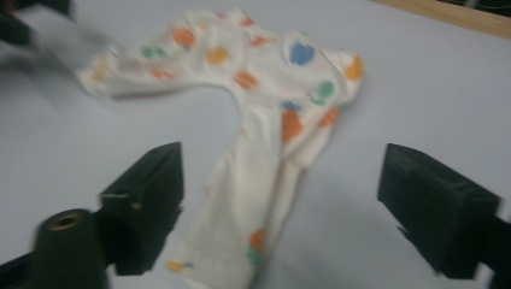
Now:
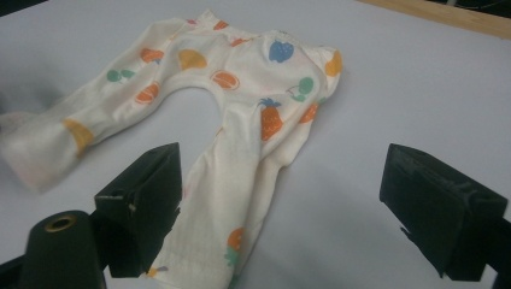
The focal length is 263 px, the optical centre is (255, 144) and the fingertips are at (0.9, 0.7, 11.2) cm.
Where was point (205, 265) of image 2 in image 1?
[229, 263]
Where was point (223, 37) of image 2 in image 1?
[246, 35]
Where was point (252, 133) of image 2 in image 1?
[273, 135]
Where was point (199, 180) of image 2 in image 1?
[221, 179]
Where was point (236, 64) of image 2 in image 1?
[258, 64]
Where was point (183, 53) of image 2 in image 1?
[208, 47]
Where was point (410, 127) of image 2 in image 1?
[426, 132]
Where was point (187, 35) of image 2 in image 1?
[214, 27]
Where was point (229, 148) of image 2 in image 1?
[250, 150]
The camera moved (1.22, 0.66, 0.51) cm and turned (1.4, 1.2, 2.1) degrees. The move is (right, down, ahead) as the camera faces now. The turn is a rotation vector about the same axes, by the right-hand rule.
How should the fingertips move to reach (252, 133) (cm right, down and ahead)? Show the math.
Match in image 1: (273, 135)
Lens distortion: small
Without the rotation = (273, 135) rotated by (-1.4, -1.2, -2.1) degrees = (267, 141)
Disparity in x = 267 - 252 = 15 px
Pixels from centre = 267 - 255 = 12 px
Depth = (focal length * move right - pixels from centre * move ahead) / disparity = (263 * 1.22 - 12 * 0.51) / 15 = (320.86 - 6.12) / 15 = 314.74 / 15 = 21.0 cm
Right of the camera = (x - centre x) * depth / focal length = (252 - 255) * 21.0 / 263 = -0.2 cm
Down from the camera = (y - centre y) * depth / focal length = (133 - 144) * 21.0 / 263 = -0.9 cm
From the fingertips = (right, down, depth) - fingertips = (-0.2, -0.9, 21.0) - (0.9, 0.7, 11.2) = (-1.1, -1.6, 9.8) cm
Would the fingertips close on that exact spot? no
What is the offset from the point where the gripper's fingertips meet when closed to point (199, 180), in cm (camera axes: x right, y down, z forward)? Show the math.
Match in image 1: (221, 179)
Lens distortion: small
Without the rotation = (221, 179) rotated by (-1.4, -1.2, -2.1) degrees = (217, 187)
Disparity in x = 217 - 199 = 18 px
Pixels from centre = 217 - 255 = -38 px
Depth = (focal length * move right - pixels from centre * move ahead) / disparity = (263 * 1.22 - (-38) * 0.51) / 18 = (320.86 - (-19.38)) / 18 = 340.24 / 18 = 18.9 cm
Right of the camera = (x - centre x) * depth / focal length = (199 - 255) * 18.9 / 263 = -4.0 cm
Down from the camera = (y - centre y) * depth / focal length = (180 - 144) * 18.9 / 263 = 2.6 cm
From the fingertips = (right, down, depth) - fingertips = (-4.0, 2.6, 18.9) - (0.9, 0.7, 11.2) = (-4.9, 1.9, 7.7) cm
Would the fingertips close on that exact spot? no
